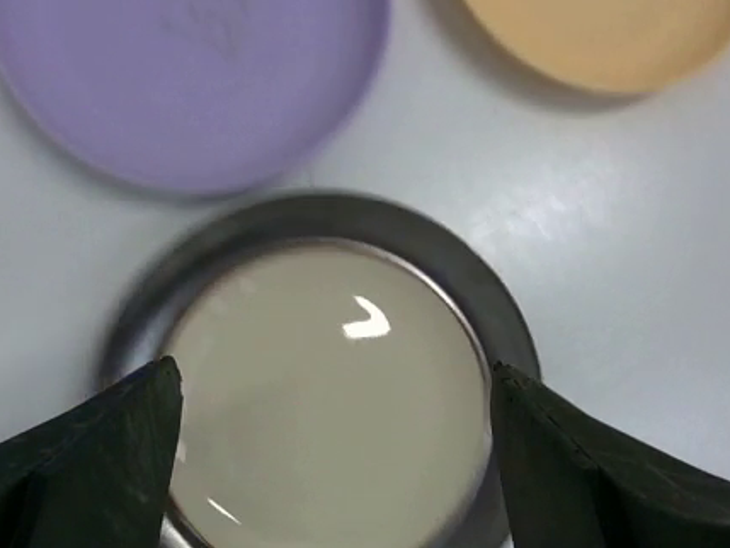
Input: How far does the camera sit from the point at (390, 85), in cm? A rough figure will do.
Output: Roughly 37cm
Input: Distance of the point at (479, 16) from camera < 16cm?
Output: Nope
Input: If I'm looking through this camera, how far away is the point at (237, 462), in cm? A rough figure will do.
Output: Roughly 34cm
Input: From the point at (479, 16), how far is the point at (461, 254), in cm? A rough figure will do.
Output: Roughly 13cm
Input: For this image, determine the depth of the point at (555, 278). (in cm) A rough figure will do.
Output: Roughly 37cm
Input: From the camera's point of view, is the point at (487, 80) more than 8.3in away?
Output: Yep
